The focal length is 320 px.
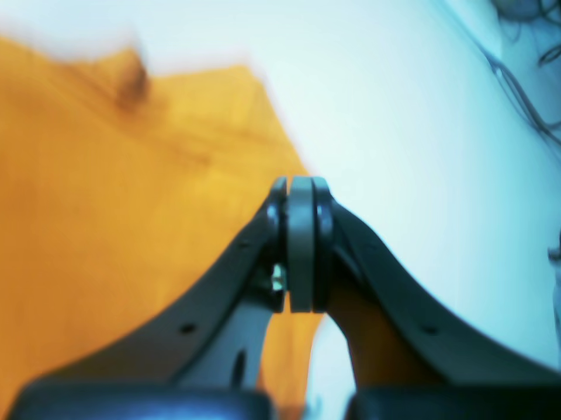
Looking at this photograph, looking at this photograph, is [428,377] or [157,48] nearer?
[428,377]

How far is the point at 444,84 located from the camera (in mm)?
474

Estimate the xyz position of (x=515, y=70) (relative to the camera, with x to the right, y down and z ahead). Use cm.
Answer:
(47.1, -28.0, 60.2)

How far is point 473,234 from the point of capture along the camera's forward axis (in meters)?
0.448

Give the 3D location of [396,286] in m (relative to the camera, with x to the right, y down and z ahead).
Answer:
(0.026, 0.017, 0.069)

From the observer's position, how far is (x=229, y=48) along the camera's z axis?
11.72 inches

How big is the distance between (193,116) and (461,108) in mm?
428

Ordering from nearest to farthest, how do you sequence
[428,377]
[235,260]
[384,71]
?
[428,377] < [235,260] < [384,71]

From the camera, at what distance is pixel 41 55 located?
0.225m

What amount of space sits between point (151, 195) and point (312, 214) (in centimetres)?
17.9

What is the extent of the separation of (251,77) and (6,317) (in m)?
0.253

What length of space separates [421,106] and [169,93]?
0.340 metres

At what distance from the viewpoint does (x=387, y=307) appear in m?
0.063

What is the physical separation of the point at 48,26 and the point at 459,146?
493 mm

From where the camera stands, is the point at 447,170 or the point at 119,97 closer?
the point at 119,97

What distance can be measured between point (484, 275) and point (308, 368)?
31.3 cm

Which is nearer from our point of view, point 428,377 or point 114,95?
point 428,377

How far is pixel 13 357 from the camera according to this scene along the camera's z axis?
0.631 feet

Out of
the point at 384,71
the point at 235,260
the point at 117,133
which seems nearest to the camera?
the point at 235,260

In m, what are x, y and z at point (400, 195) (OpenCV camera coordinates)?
(0.148, -0.018, 0.386)

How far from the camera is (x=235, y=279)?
7.5cm

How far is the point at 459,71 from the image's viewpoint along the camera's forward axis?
500mm

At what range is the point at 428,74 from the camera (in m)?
0.459
